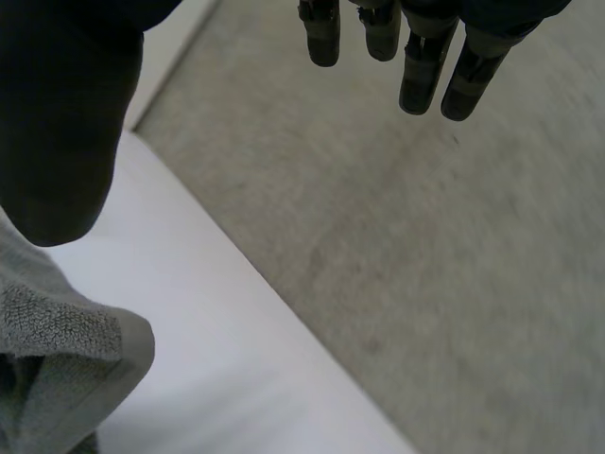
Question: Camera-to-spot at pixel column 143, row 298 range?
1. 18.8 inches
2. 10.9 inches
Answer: 1

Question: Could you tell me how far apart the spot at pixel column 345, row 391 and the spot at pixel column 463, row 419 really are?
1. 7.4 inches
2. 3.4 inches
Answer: 1

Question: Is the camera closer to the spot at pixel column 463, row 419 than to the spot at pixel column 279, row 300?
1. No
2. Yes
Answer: 2

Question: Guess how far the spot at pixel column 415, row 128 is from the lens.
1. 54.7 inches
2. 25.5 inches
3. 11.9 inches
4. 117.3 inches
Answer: 2

